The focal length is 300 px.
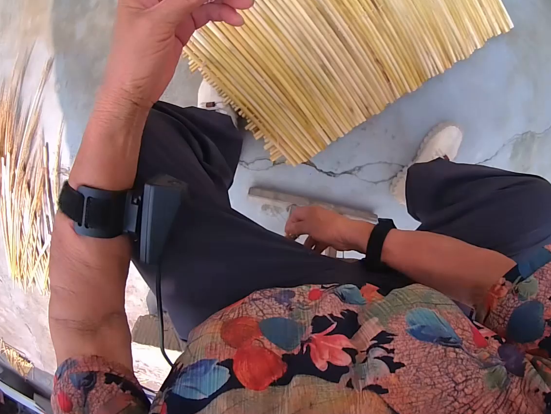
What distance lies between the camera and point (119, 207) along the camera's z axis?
20.7cm

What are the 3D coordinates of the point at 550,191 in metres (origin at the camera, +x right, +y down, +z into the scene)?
(0.395, -0.021, 0.295)

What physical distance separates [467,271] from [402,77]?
1.463ft

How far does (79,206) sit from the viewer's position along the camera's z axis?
0.184 m

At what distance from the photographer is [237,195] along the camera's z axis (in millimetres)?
713

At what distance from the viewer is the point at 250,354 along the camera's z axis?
0.179m

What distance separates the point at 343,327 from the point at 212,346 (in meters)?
0.093

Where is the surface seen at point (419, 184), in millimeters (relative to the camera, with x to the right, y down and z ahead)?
(285, -45, 546)

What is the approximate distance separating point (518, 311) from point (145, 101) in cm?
31.4

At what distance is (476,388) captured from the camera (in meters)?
0.109

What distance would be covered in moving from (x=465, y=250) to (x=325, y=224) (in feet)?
0.643

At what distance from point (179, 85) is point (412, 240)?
55.5 centimetres

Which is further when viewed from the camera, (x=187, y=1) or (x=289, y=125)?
(x=289, y=125)

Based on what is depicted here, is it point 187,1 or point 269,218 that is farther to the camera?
point 269,218

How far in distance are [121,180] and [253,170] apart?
20.10 inches

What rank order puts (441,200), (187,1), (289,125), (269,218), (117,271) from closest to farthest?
1. (187,1)
2. (117,271)
3. (441,200)
4. (289,125)
5. (269,218)

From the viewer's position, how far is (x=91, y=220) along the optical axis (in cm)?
18.9

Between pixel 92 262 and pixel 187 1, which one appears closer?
pixel 187 1

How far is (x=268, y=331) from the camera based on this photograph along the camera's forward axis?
0.662ft

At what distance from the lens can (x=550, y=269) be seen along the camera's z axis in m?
0.149

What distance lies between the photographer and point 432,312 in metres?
0.176

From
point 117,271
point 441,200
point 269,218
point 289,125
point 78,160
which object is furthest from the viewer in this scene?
point 269,218

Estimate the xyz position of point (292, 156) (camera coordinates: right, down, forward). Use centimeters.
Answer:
(3.6, -11.0, 64.5)
